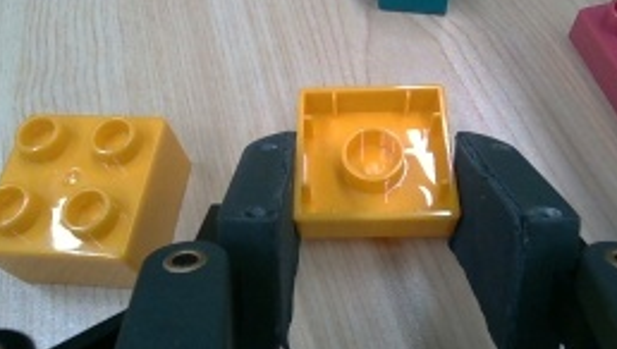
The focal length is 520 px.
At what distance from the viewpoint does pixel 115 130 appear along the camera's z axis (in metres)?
0.108

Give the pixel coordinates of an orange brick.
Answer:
[376, 166]

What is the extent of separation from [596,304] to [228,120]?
3.66 inches

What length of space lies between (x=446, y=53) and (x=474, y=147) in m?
0.053

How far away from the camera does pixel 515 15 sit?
13.7 cm

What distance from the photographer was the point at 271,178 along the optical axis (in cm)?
8.3

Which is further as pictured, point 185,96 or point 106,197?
point 185,96

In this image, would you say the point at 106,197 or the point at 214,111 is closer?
the point at 106,197

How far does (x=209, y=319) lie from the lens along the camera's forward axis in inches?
2.33

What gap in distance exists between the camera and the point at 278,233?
0.073 meters

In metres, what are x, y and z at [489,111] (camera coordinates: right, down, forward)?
(0.044, -0.015, 0.123)

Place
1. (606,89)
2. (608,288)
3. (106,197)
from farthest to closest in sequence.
(606,89), (106,197), (608,288)

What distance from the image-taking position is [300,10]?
147 millimetres

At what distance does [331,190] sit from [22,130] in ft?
0.211

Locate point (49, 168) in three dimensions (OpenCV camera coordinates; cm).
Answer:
(-5.2, -0.1, 10.6)

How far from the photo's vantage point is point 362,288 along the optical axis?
4.17 inches

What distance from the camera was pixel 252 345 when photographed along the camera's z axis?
0.254 feet

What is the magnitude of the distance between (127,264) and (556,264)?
0.239 feet
